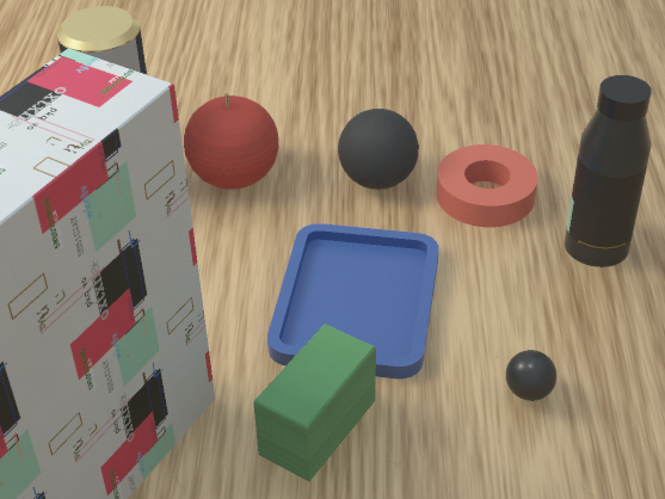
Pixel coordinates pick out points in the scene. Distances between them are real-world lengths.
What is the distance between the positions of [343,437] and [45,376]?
19.4 centimetres

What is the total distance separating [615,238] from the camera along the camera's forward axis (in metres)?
0.728

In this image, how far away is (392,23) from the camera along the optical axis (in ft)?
3.209

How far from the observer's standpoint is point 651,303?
71.8 centimetres

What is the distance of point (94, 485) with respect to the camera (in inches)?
22.71

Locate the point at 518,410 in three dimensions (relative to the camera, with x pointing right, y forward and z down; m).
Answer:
(0.107, 0.655, 0.093)

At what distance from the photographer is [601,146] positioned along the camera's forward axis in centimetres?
68.7

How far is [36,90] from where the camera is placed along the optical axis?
1.690ft

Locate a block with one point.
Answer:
(315, 401)

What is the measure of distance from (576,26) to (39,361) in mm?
625

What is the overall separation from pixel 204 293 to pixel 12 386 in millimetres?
252

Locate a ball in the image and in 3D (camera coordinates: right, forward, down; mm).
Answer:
(530, 375), at (112, 641, 71)

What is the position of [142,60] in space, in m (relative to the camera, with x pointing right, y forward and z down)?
(-0.124, 0.740, -0.124)

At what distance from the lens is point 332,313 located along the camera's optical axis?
0.712 m

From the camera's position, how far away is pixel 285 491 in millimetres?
615

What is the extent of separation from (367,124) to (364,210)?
0.199 ft
